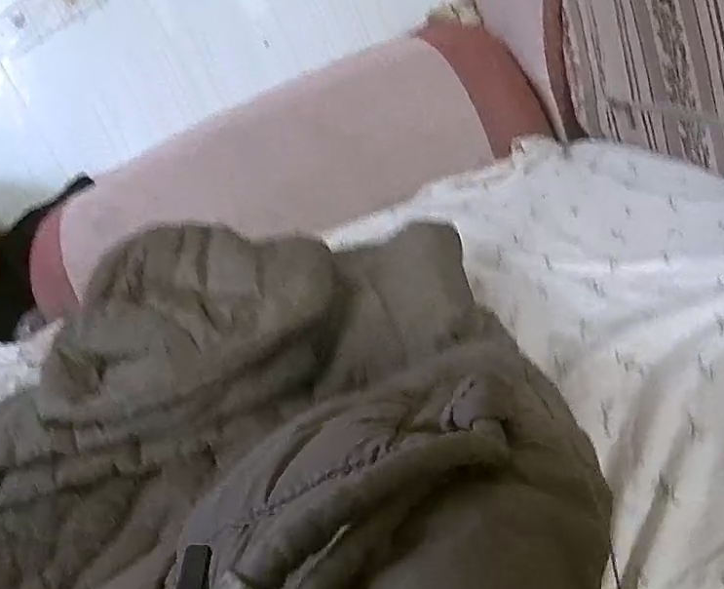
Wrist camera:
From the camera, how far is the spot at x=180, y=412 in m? Maybe 0.336 m.
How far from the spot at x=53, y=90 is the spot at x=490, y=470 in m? About 1.156 m.
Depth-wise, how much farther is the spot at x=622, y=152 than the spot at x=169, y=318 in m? Around 0.243 m deeper.
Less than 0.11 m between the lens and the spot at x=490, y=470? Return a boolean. True
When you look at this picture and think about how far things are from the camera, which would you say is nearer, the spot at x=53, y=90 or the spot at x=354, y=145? The spot at x=354, y=145, it seems.
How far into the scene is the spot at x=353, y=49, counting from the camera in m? The depth is 1.023 m.
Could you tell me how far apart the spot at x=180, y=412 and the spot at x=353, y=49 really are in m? About 0.863 m.
